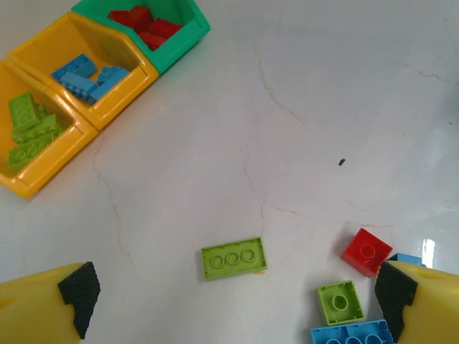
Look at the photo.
If y increases upward from the bottom of the image, is the y of the lime green brick at (x=23, y=107) minus the y of the small green brick at (x=338, y=297) positive or negative? Positive
Which direction, left or right from the camera's perspective, does the small green brick at (x=338, y=297) travel if someone pushes it directly toward the long green brick at (x=51, y=125)? Left
Which direction, right or left in the image, do you nudge the lime green brick at (x=23, y=107) to move it farther from the small green brick at (x=338, y=297)? Left
A scanner reads this picture one horizontal line at a time, beginning with the bottom line. Which of the small green brick at (x=338, y=297) or the lime green brick at (x=23, y=107) does it reach first? The small green brick
